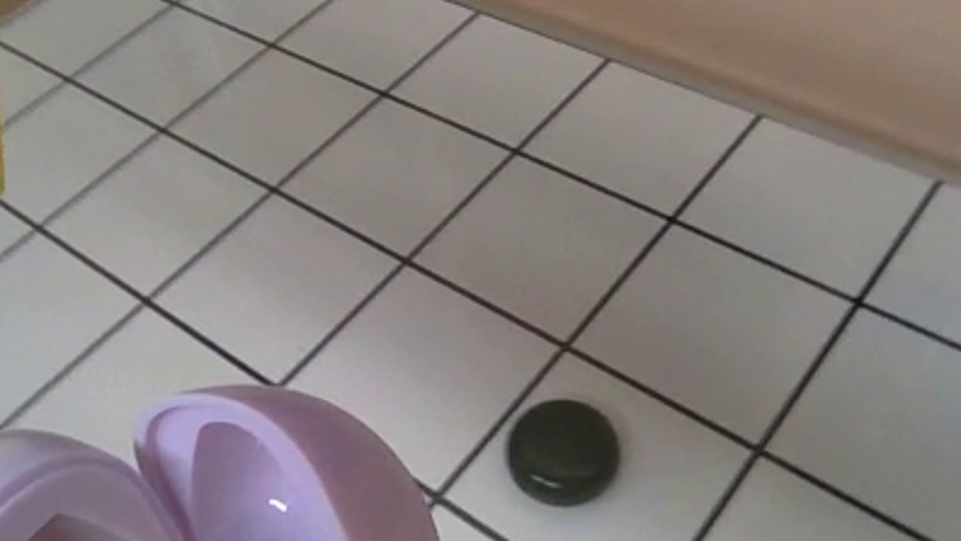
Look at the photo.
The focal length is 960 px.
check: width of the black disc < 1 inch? no
